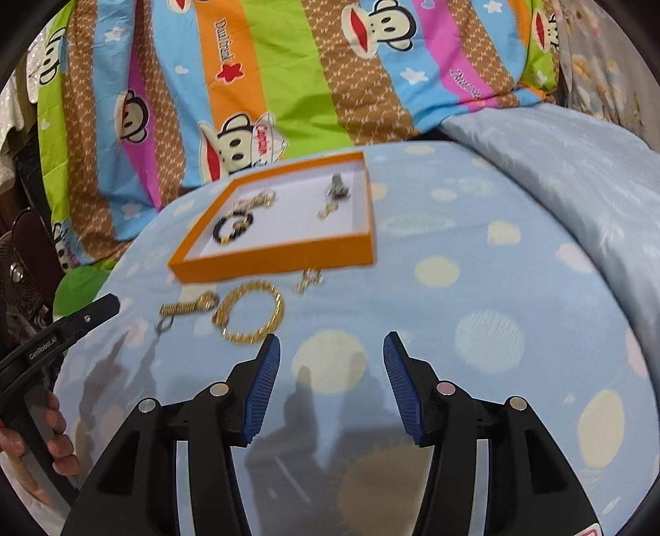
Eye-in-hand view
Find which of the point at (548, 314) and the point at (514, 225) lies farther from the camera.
The point at (514, 225)
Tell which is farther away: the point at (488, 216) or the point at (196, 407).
The point at (488, 216)
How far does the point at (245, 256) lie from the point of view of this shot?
21.3 cm
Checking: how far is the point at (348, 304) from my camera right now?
18.8 cm
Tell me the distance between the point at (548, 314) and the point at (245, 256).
24.9 cm
